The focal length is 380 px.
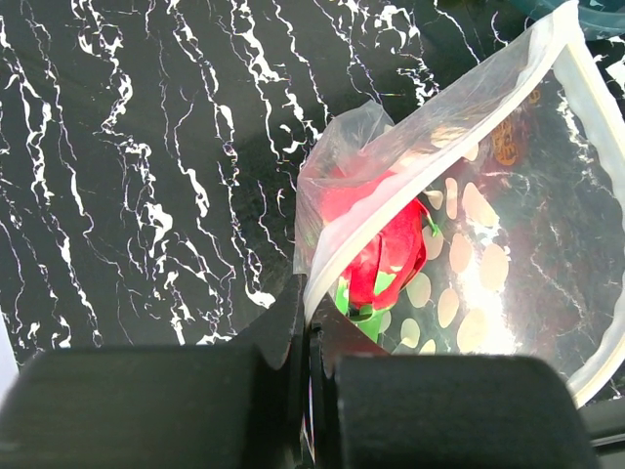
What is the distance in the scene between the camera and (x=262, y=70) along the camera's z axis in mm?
378

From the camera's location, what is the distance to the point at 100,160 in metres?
0.42

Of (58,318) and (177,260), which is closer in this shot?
(177,260)

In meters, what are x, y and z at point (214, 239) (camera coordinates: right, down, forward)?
(-0.102, 0.002, 0.389)

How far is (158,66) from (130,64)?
3.5cm

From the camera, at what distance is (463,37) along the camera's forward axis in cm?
33.7

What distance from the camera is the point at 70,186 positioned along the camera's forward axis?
16.81 inches

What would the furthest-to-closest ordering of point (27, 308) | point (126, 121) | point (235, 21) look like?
point (27, 308)
point (126, 121)
point (235, 21)

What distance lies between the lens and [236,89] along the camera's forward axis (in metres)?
0.38

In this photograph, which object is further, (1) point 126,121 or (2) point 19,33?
(2) point 19,33

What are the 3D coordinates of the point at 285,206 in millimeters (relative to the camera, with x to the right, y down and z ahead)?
(-28, -31, 372)

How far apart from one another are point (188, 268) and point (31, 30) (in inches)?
13.36

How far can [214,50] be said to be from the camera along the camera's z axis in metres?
0.39

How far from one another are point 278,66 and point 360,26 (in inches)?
3.40

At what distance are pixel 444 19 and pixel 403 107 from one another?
0.284 ft

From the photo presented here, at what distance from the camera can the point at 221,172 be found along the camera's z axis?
387 millimetres

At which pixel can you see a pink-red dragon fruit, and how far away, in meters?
(391, 258), 0.266 meters

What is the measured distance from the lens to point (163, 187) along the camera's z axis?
402 millimetres
